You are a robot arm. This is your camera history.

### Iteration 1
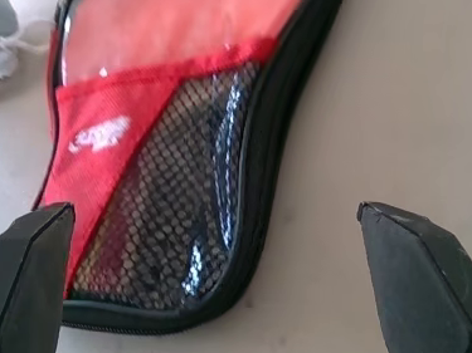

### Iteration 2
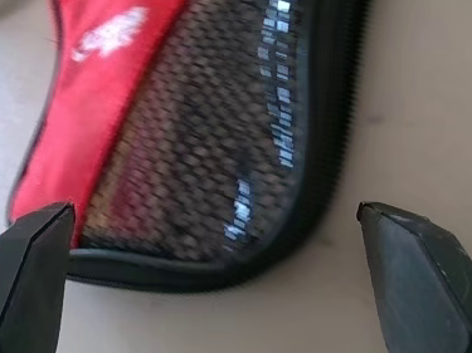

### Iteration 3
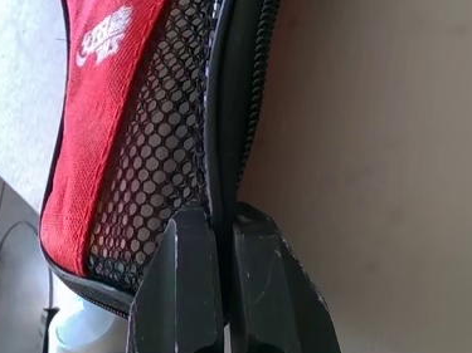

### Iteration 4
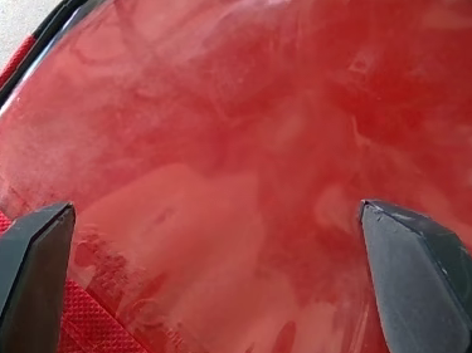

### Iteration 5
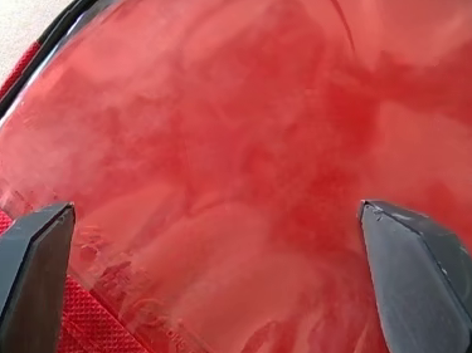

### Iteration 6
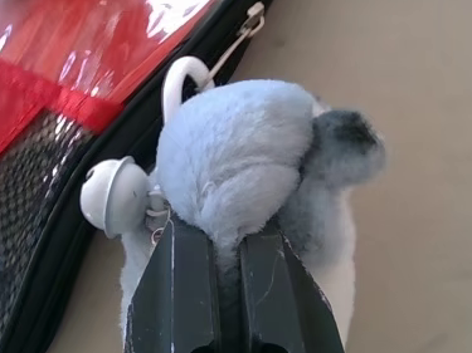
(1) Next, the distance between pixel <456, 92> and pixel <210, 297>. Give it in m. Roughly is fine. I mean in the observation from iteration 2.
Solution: 0.09 meters.
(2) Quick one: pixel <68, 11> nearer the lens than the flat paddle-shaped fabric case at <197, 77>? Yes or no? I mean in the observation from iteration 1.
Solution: No.
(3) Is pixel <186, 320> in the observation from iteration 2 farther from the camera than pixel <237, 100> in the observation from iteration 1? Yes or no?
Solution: No.
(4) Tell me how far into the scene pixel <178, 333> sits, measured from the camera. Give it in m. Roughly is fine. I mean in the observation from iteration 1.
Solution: 0.19 meters.
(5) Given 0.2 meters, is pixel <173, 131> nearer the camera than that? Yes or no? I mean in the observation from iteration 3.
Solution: Yes.
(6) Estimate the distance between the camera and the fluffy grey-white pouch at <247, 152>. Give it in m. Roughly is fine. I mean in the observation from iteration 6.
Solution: 0.11 meters.
